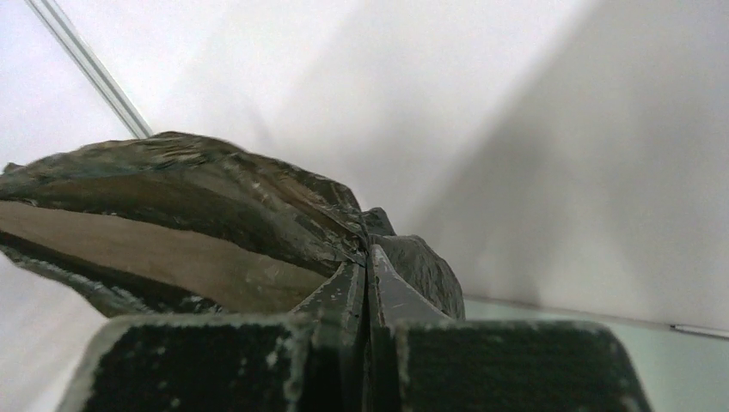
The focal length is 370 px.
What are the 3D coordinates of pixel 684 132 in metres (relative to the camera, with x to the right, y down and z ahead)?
(0.360, -0.084, 0.416)

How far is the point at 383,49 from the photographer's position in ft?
1.605

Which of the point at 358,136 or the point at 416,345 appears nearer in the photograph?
the point at 416,345

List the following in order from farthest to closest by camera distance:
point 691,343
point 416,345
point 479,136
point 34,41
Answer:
point 34,41 → point 691,343 → point 479,136 → point 416,345

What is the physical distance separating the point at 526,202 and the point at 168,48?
65.4 cm

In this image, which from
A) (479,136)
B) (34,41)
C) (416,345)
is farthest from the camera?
(34,41)

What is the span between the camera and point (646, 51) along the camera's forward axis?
0.381 meters

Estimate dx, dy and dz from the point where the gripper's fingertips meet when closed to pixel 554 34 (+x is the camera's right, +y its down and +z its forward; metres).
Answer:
(0.207, -0.206, 0.254)

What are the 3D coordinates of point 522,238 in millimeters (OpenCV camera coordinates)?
(257, 53, 615)

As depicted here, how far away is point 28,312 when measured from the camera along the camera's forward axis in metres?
0.682

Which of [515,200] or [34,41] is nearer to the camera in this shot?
[515,200]

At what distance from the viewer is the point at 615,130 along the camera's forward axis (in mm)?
444

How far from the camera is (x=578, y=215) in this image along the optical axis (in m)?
0.542

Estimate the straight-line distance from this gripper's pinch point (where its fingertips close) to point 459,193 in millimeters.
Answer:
480

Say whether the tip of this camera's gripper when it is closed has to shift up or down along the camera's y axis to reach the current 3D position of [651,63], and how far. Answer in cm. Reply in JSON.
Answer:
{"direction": "up", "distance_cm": 16.8}

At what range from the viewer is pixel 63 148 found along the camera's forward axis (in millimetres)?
715

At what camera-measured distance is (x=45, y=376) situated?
2.324 ft

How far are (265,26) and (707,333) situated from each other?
83.2cm

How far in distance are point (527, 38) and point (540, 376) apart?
1.531 ft

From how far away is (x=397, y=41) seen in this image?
475mm

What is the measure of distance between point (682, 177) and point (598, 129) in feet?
0.385

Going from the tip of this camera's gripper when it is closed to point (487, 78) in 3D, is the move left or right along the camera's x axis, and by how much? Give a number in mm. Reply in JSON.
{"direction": "right", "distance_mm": 152}

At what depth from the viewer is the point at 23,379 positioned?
0.681 meters

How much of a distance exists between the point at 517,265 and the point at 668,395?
273mm

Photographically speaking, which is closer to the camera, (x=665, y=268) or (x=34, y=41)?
(x=665, y=268)

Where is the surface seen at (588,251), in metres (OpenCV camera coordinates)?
(0.347, 0.072, 0.579)

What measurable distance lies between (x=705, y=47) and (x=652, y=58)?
1.61 inches
